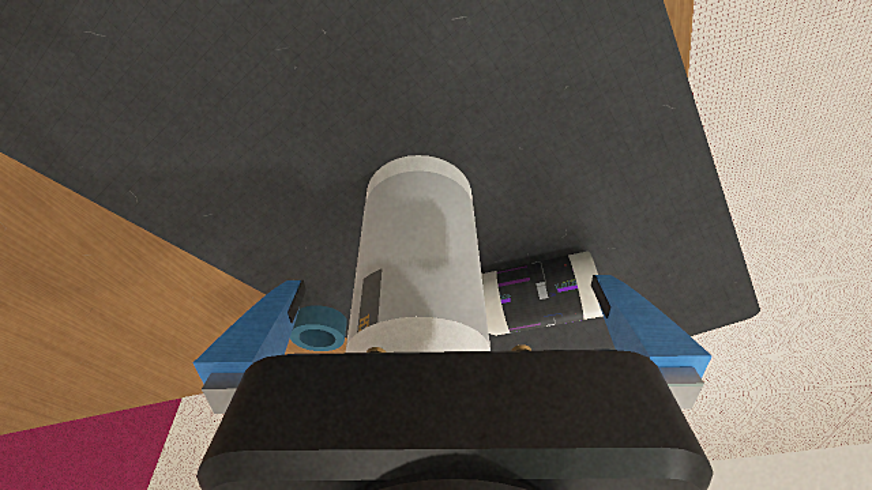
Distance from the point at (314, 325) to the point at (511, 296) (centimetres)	17.0 cm
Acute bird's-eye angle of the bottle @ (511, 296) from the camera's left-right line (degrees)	18°
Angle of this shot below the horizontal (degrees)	42°
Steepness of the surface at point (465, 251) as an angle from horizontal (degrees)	90°
